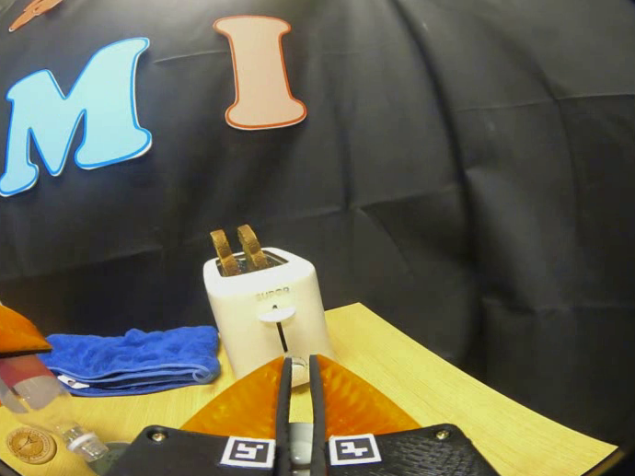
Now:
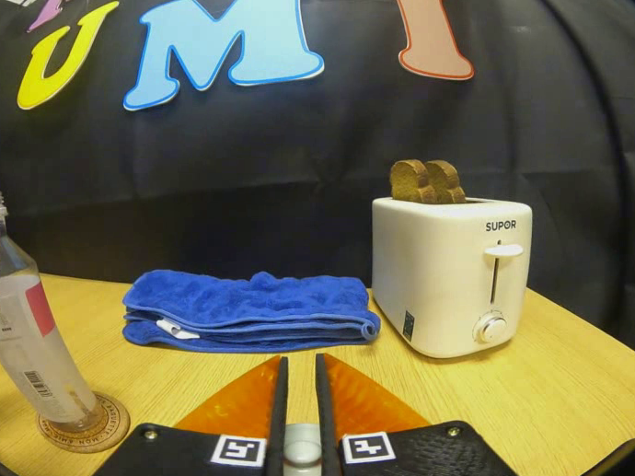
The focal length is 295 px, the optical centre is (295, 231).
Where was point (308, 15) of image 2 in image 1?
[143, 83]
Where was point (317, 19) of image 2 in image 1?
[151, 87]
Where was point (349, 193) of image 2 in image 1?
[195, 253]
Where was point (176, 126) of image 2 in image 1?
[40, 211]
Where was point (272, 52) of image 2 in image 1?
[109, 130]
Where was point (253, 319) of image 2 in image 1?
[120, 370]
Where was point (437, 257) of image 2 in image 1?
[225, 324]
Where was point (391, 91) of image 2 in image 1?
[219, 151]
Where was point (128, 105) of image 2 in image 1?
[2, 191]
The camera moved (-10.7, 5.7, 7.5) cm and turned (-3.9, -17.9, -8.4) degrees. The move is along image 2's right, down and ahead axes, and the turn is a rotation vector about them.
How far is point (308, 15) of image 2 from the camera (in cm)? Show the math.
Same point in image 1: (143, 83)
Lens distortion: too large to triangulate
Depth ≈ 36.3 cm
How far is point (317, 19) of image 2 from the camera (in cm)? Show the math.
Same point in image 1: (151, 87)
Lens distortion: too large to triangulate
Depth ≈ 36.5 cm
